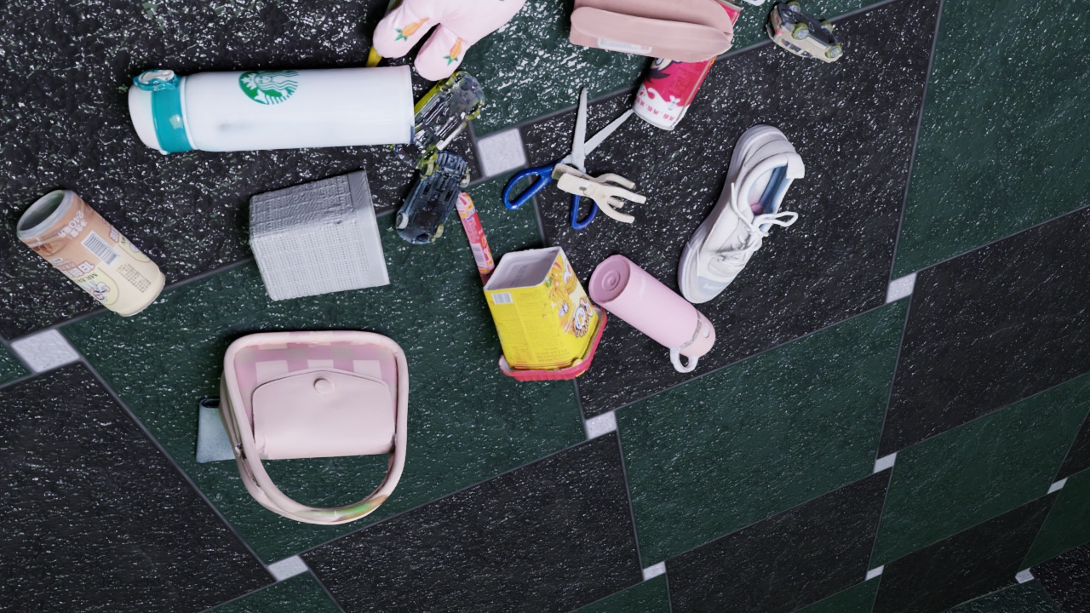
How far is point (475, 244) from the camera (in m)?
0.851
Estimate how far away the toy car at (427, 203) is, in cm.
79.5
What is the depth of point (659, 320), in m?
0.953
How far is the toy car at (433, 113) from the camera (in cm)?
74.2
